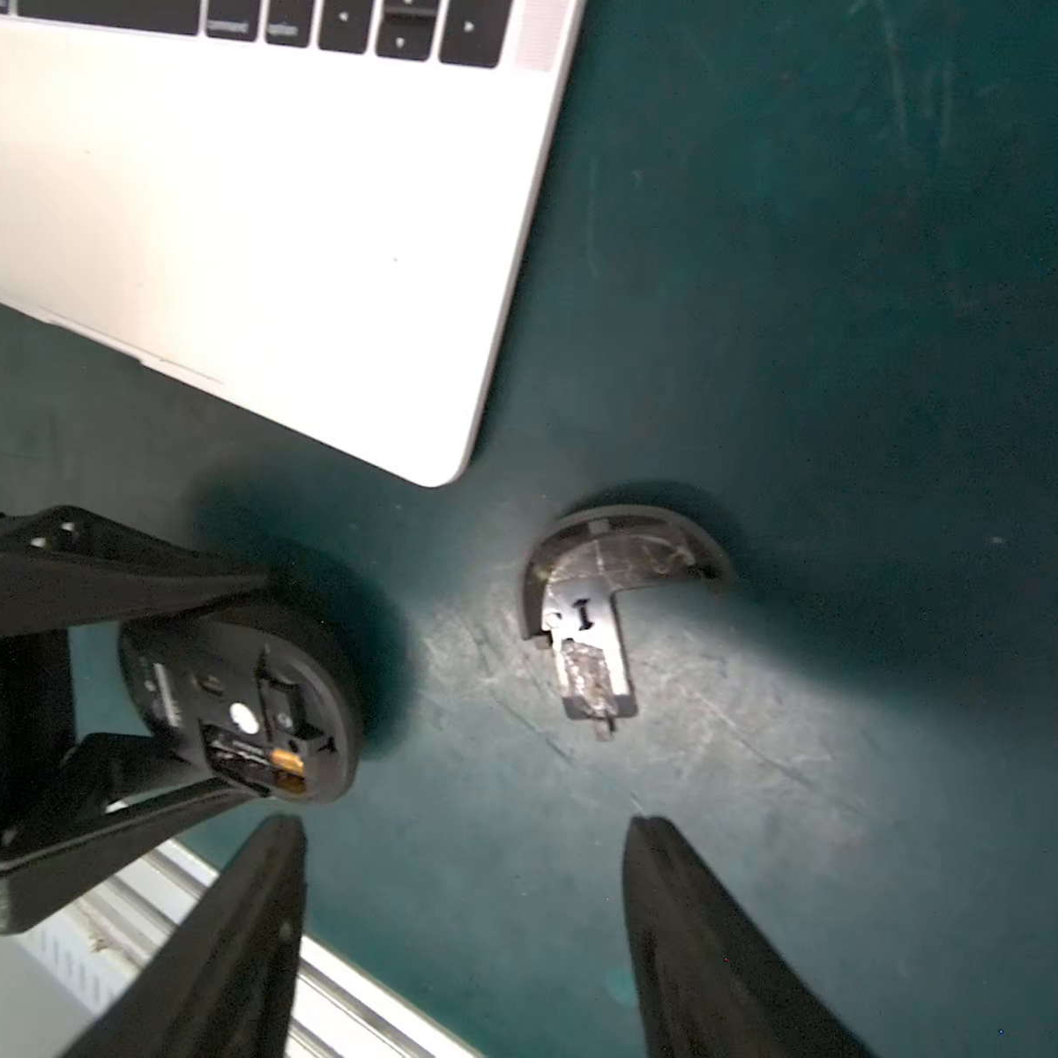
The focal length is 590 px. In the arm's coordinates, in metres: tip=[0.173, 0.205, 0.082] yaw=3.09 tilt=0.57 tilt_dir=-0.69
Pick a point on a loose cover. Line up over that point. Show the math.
Loose cover: at (593, 587)
Going straight down, the gripper lands at: (575, 684)
Gap right in the image ≈ 0.005 m
Gap up in the image ≈ 0.025 m
Image right, in the arm's axes = (cos(yaw), sin(yaw)) = (cos(3.09), sin(3.09)) = (-0.999, 0.052)
Image up, in the arm's axes = (-sin(yaw), cos(yaw)) = (-0.052, -0.999)
Move = gap right * image right + gap up * image up = 0.005 * (-0.999, 0.052) + 0.025 * (-0.052, -0.999) = (-0.006, -0.025) m
Goal = tip + move = (0.173, 0.205) + (-0.006, -0.025) = (0.167, 0.180) m
Distance to move = sqrt((-0.006)^2 + (-0.025)^2) = 0.026 m
Already lined up (within 0.02 m)? 0.026 >= 0.02, so no
